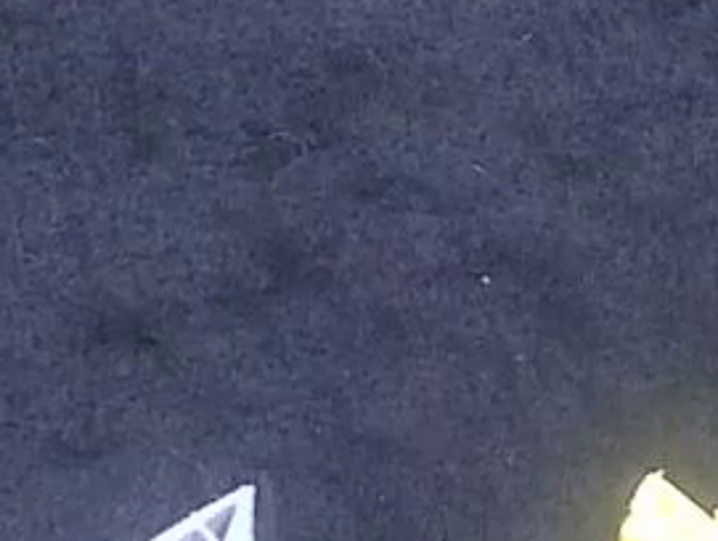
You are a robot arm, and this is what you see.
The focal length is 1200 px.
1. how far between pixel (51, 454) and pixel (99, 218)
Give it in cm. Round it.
They're about 3 cm apart.
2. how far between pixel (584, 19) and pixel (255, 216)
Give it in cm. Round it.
They're about 7 cm apart.
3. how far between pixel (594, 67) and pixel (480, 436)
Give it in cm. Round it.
They're about 7 cm apart.
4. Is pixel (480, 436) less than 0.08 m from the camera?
no
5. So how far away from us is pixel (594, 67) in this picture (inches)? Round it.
Close to 8 in.
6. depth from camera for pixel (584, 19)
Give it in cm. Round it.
I'd say 21 cm.
